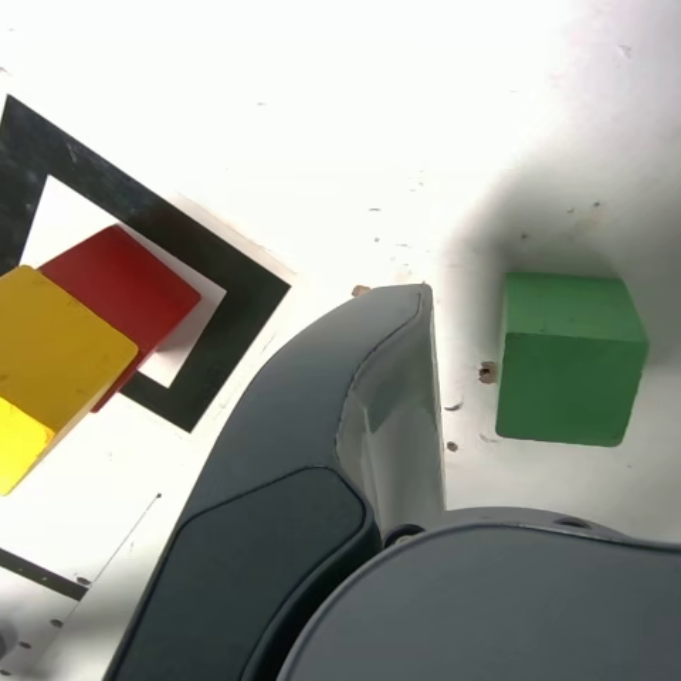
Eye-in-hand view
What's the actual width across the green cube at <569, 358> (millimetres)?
40
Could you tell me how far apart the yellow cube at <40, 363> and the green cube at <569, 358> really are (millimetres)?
145
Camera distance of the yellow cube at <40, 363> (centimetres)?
14.8
